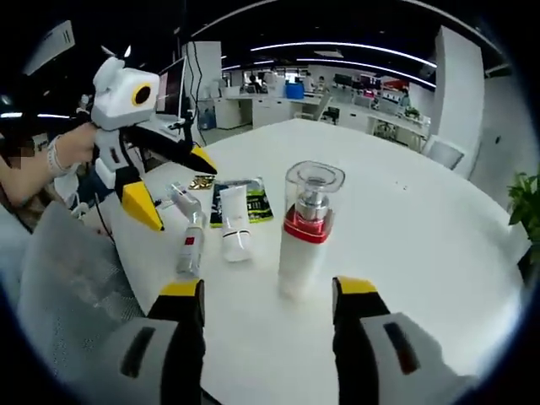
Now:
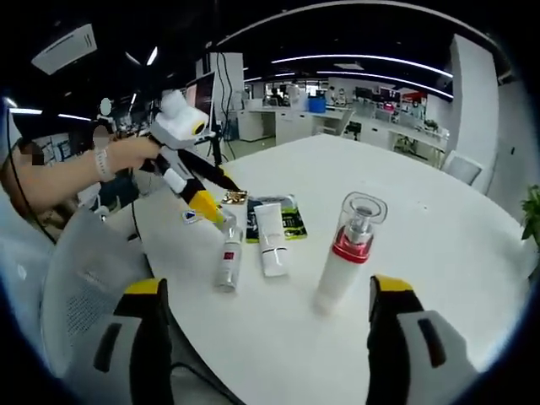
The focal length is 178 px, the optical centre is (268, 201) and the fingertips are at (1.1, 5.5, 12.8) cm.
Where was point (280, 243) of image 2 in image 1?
[243, 226]
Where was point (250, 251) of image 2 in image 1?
[214, 235]
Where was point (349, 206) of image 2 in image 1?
[297, 176]
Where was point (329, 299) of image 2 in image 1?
[293, 286]
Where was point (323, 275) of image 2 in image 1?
[280, 258]
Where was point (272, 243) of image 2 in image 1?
[234, 226]
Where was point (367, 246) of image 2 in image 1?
[325, 223]
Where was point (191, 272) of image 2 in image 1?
[155, 259]
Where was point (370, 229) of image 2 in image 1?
[327, 202]
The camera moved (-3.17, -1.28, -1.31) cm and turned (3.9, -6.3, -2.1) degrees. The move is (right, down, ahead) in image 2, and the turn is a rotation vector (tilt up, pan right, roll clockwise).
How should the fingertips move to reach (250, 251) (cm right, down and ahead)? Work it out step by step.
In image 1: (214, 235)
Lens distortion: too large to triangulate
Depth ≈ 31.1 cm
Right of the camera ≈ -3.3 cm
Down from the camera ≈ 8.9 cm
From the fingertips = (right, down, depth) - fingertips = (-3.3, 8.9, 31.1) - (1.1, 5.5, 12.8) = (-4.4, 3.4, 18.3) cm
Would the fingertips close on that exact spot? no
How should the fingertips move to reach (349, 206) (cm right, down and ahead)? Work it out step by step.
In image 1: (297, 176)
Lens distortion: too large to triangulate
Depth ≈ 14.0 cm
Right of the camera ≈ 6.9 cm
Down from the camera ≈ 0.4 cm
From the fingertips = (right, down, depth) - fingertips = (6.9, 0.4, 14.0) - (1.1, 5.5, 12.8) = (5.8, -5.1, 1.2) cm
Would the fingertips close on that exact spot? no
